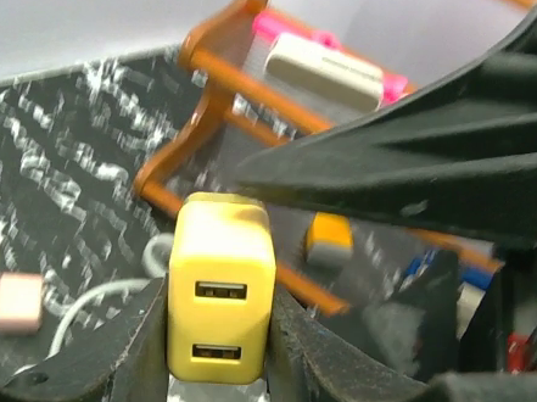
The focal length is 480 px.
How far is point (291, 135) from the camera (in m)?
0.63
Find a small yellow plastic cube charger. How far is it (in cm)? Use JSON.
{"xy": [221, 303], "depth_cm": 11.5}
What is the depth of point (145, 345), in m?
0.10
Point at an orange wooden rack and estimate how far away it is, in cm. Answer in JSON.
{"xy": [196, 60], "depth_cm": 40.3}
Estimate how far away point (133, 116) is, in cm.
57.6
